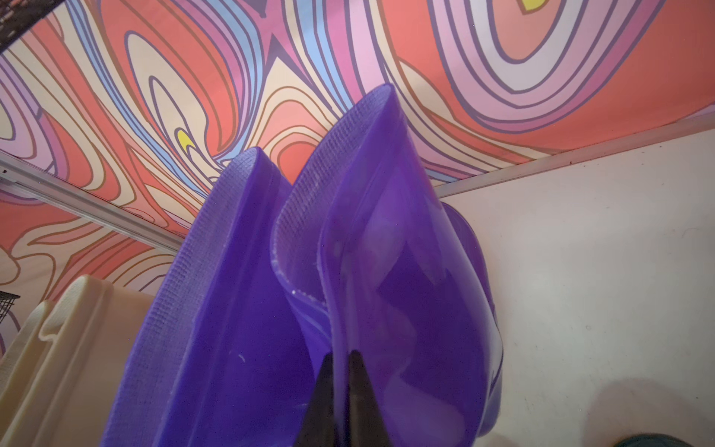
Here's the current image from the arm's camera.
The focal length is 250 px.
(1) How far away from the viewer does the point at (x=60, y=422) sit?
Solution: 16 centimetres
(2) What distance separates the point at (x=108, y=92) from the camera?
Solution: 33 centimetres
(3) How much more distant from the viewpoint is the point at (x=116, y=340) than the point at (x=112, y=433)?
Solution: 8 centimetres
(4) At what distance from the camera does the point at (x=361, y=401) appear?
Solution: 7 centimetres
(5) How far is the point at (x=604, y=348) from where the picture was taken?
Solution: 23 centimetres
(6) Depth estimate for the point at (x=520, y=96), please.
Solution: 29 centimetres
